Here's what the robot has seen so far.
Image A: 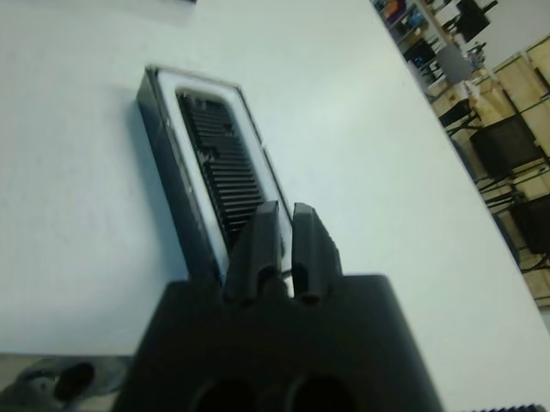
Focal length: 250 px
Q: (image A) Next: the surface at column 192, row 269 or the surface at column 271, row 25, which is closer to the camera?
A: the surface at column 192, row 269
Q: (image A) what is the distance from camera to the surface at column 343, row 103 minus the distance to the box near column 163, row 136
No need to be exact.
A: ~18 centimetres
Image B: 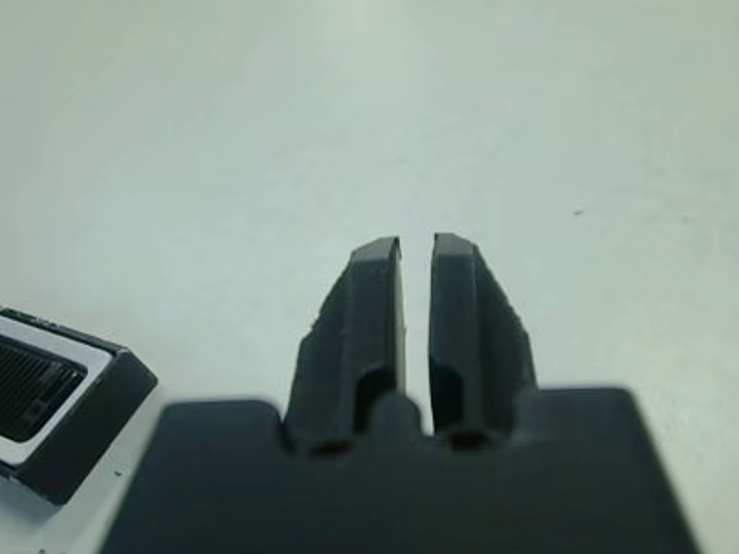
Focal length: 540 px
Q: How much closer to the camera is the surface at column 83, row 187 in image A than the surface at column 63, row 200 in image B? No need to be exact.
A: 23 centimetres
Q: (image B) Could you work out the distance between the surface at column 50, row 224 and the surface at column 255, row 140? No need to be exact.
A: ~12 centimetres
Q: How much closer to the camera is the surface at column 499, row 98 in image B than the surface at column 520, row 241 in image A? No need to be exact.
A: 212 centimetres
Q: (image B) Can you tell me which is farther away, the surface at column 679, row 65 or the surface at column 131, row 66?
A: the surface at column 131, row 66
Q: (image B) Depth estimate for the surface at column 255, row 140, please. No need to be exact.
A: ~32 centimetres
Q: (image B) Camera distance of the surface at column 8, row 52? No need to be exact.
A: ~53 centimetres
